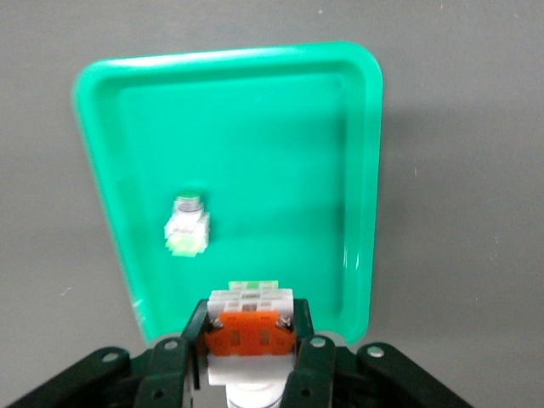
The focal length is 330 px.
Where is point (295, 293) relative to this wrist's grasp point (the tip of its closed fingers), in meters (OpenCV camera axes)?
(0.035, 0.041, 0.231)

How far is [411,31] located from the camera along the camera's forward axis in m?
0.283

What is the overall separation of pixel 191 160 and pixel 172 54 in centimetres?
9.7

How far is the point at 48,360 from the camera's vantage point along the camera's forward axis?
17.49 inches

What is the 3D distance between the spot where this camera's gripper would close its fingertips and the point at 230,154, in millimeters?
202

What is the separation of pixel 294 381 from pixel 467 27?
32.2 centimetres

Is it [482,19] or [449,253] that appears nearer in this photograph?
[482,19]

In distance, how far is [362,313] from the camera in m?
0.374

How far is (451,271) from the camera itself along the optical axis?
15.08 inches

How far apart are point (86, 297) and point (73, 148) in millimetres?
187

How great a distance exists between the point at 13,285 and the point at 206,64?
356 millimetres

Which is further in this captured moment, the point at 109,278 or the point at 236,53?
the point at 109,278

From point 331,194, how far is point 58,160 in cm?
28.0

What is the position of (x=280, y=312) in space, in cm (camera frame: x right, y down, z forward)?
(0.2, 4.2, 13.4)

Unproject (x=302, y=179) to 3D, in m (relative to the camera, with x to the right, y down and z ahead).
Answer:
(0.028, -0.028, 0.337)

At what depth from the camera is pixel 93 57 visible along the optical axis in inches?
11.50

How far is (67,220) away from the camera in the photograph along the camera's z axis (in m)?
0.358

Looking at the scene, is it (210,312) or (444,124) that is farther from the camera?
(444,124)

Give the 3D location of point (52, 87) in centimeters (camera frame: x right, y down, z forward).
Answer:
(-20.6, -11.1, 30.3)

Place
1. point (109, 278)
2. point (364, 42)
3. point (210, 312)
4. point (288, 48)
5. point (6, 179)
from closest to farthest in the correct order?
point (210, 312) < point (288, 48) < point (364, 42) < point (6, 179) < point (109, 278)

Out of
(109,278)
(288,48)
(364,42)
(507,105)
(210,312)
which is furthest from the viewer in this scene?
(109,278)

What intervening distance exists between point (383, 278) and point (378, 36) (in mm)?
256

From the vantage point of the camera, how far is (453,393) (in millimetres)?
89

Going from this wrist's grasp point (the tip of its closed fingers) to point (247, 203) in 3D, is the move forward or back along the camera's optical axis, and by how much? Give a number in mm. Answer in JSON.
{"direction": "forward", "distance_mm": 184}

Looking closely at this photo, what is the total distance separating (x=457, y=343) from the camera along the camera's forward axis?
0.429m

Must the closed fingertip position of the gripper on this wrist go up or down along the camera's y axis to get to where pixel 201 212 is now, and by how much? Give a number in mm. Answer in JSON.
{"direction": "up", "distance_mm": 57}

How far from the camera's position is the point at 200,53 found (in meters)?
0.274
